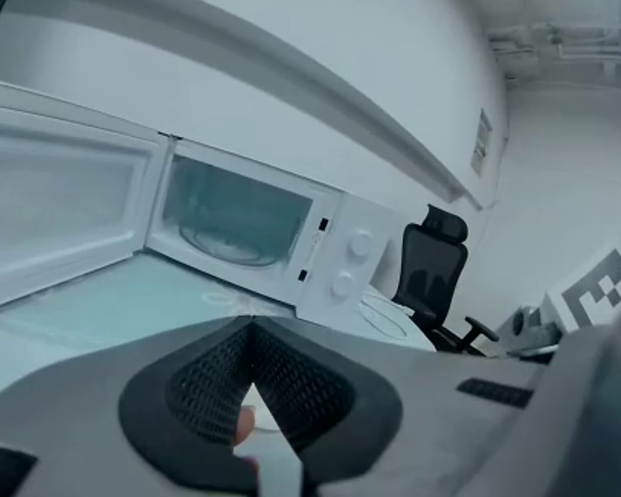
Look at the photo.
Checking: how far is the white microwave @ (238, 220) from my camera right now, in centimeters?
63.7 cm

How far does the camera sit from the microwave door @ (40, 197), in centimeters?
14.3 cm

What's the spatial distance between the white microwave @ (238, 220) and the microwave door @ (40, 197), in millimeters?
504 mm

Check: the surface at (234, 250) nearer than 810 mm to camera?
yes

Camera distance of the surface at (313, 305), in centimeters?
42.1 cm

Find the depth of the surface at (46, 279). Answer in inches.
7.1 in

